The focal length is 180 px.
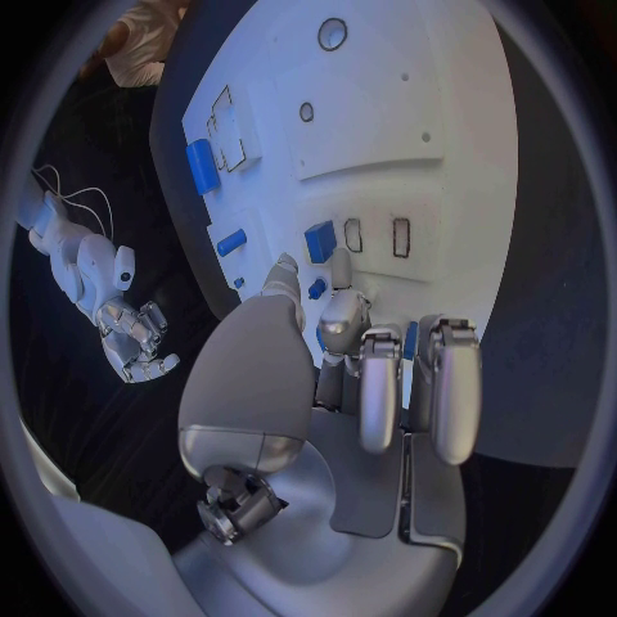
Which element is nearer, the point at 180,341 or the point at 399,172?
the point at 399,172

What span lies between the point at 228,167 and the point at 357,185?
140mm

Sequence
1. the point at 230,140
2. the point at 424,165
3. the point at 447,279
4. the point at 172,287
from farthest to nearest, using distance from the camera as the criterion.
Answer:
the point at 172,287, the point at 230,140, the point at 447,279, the point at 424,165

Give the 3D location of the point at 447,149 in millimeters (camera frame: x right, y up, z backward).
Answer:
(82, 77, -70)

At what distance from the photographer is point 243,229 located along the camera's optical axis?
203 millimetres

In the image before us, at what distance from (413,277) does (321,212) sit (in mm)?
84

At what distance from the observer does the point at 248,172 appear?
168mm

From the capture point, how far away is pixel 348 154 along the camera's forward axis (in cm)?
10.2

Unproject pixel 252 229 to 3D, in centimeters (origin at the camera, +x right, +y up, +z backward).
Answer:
(-6.9, 7.6, -19.3)

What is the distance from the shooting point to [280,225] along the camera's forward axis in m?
0.180

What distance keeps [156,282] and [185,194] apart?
68.1 cm

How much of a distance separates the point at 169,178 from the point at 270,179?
1.211 ft

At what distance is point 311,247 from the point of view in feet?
0.425

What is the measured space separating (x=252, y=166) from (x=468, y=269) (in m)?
0.214

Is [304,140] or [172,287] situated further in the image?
[172,287]

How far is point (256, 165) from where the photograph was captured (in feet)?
0.518

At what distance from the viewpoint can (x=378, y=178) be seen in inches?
4.13

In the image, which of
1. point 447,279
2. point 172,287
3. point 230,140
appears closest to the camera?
point 447,279

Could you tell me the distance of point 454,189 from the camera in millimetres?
79

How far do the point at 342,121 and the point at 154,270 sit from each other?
1004 mm

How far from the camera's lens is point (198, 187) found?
0.600 ft

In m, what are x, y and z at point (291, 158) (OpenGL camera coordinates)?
(-0.018, 0.107, -0.134)

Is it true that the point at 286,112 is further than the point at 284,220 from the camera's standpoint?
No
